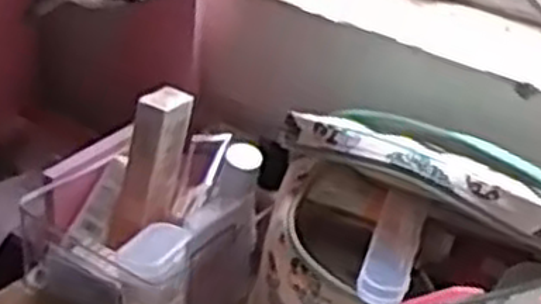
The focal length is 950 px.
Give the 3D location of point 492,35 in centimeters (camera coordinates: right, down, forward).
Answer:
(17.0, -8.9, 75.0)

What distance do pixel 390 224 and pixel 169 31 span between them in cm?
38.5

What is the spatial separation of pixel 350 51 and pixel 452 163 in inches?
7.33

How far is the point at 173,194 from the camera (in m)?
0.760

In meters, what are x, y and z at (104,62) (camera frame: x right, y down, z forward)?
(-0.162, -0.087, 0.923)

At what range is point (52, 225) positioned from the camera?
2.401ft

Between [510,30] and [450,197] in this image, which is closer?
[450,197]

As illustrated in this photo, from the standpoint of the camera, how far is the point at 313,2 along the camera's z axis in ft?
2.579

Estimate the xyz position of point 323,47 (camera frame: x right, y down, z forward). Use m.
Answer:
(0.042, -0.084, 0.777)

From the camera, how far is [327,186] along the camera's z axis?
0.675 metres

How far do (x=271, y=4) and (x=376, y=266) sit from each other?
29.4cm

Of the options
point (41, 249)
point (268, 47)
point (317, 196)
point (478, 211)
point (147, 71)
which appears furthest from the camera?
point (147, 71)

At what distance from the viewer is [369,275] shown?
0.567 meters

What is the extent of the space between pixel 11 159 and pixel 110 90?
14.1 cm

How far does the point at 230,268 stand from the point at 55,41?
317mm

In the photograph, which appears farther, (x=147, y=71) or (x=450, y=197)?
(x=147, y=71)

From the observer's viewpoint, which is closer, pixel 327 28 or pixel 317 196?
pixel 317 196

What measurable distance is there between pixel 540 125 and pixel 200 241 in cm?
25.4

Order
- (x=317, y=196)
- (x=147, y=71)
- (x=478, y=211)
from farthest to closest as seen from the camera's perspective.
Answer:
(x=147, y=71)
(x=317, y=196)
(x=478, y=211)

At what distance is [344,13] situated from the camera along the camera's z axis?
766 millimetres

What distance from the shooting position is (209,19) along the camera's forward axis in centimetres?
79.9

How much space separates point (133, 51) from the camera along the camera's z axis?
3.044 feet

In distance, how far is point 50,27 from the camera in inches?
34.64
